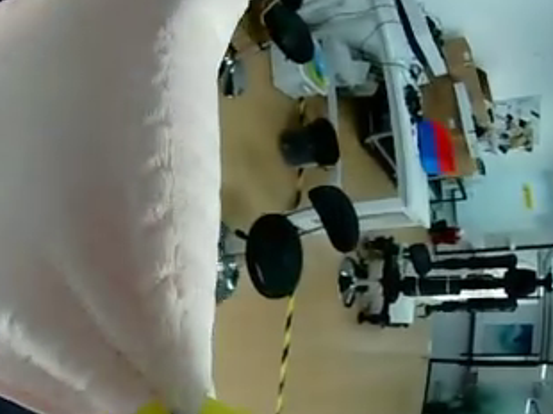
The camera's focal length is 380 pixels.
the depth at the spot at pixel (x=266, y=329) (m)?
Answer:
I'd say 1.69m.
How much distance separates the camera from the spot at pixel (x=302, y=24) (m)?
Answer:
Roughly 1.47m from the viewpoint.
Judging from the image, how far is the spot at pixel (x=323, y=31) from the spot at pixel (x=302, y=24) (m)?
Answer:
roughly 0.89m
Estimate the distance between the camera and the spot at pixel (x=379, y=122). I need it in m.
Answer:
I'd estimate 2.60m.
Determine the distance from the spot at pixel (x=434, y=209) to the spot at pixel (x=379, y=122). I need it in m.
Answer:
Roughly 1.51m.
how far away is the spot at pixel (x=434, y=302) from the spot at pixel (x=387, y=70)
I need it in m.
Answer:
Roughly 1.54m in a straight line.
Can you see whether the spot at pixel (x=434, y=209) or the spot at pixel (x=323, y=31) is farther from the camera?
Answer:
It would be the spot at pixel (x=434, y=209).
